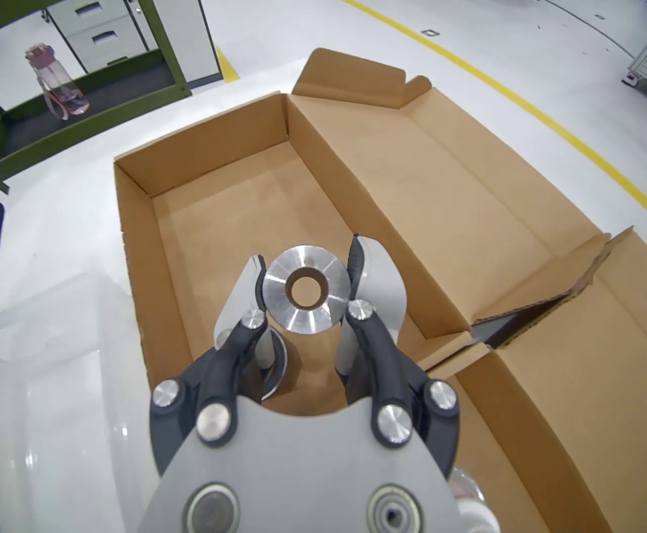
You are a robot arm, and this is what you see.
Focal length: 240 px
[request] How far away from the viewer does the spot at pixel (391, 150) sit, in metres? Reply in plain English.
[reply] The spot at pixel (391, 150) lies at roughly 0.265 m from the camera.
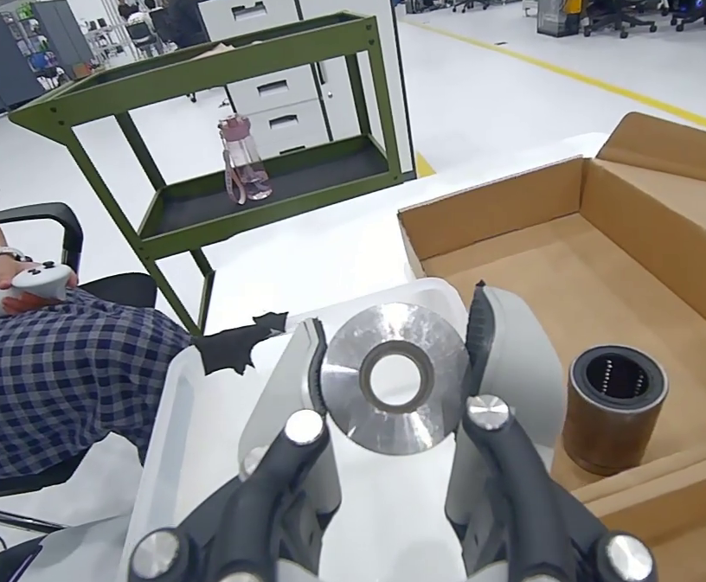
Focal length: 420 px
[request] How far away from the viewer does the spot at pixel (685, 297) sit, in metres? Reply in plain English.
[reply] The spot at pixel (685, 297) lies at roughly 0.309 m from the camera.
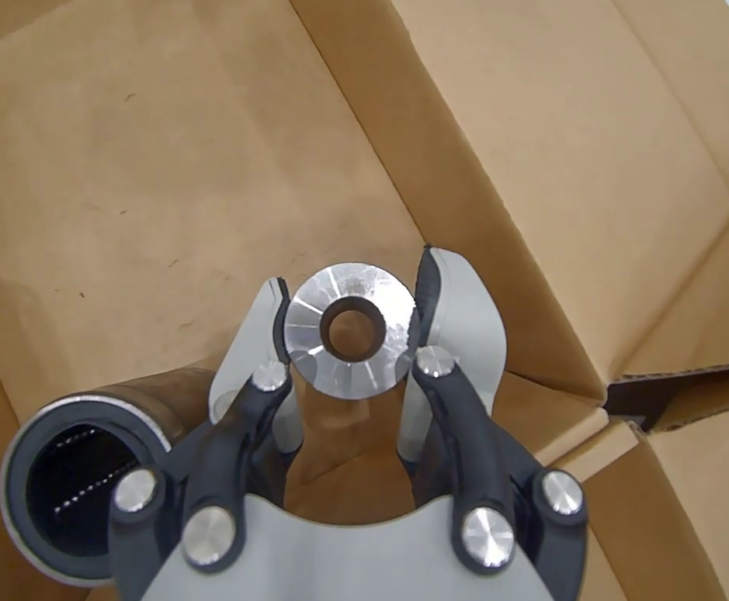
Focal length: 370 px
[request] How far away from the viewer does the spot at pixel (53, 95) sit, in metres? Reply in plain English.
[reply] The spot at pixel (53, 95) lies at roughly 0.167 m from the camera.
